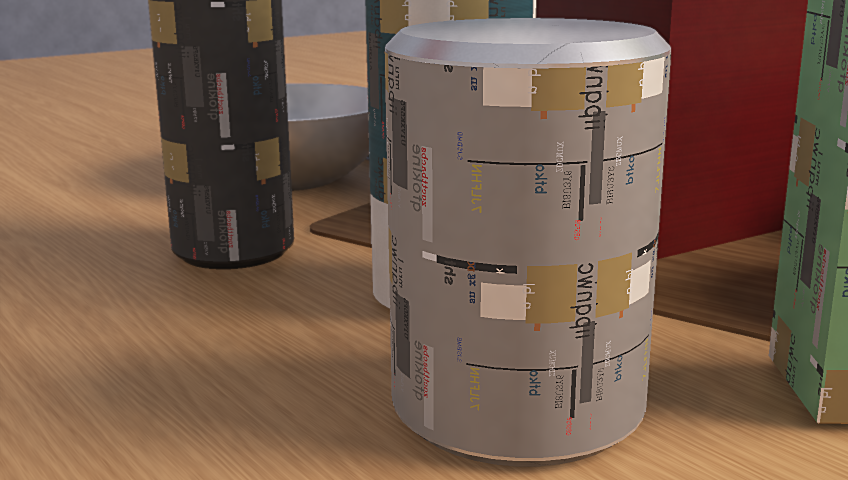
**Report the depth value at the can seen at (523, 232). Answer in a sentence.**
The can seen at (523, 232) sits about 0.230 meters away.

**How far off is the spot at (52, 66) from whoever took this picture? Tell me briefly.**
Looks like 1.014 meters.

**Kindly provide the distance between the can seen at (523, 232) and the spot at (52, 66). Tell me briefly.**
Straight line: 0.905 meters.

**What's the distance from my viewpoint to the spot at (502, 223)? Tell me briefly.**
Maybe 0.230 meters.

**distance camera the spot at (13, 431)
Tell me briefly.**
Depth: 0.274 meters.

**Of the spot at (604, 189) and the spot at (256, 443), which lies nearer to the camera? Tell me briefly.**
Closer: the spot at (604, 189)

**Taking 0.1 meters as the threshold, is the spot at (634, 38) beyond it from the camera? (yes/no)**
yes

